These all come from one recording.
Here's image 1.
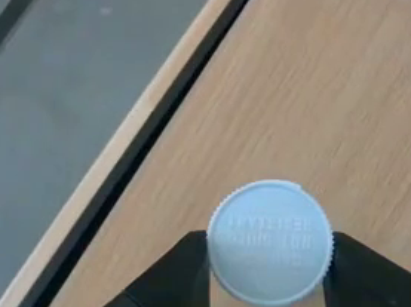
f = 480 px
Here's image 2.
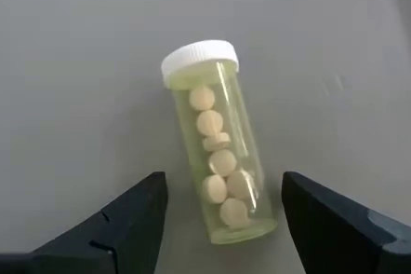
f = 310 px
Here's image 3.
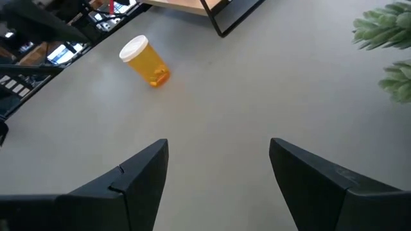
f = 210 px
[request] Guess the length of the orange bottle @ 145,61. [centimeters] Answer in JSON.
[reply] {"value_cm": 7}
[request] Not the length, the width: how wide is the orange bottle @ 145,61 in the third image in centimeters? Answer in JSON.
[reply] {"value_cm": 4}
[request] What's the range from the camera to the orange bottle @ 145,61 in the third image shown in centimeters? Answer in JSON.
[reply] {"value_cm": 29}
